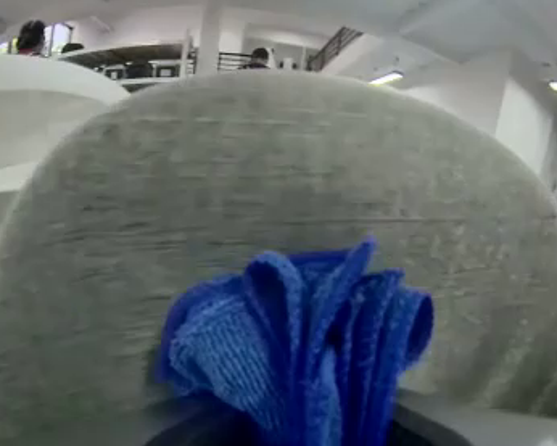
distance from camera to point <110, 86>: 0.41 meters.
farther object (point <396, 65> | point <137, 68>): Point <396, 65>.
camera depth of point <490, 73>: 2.67 meters.
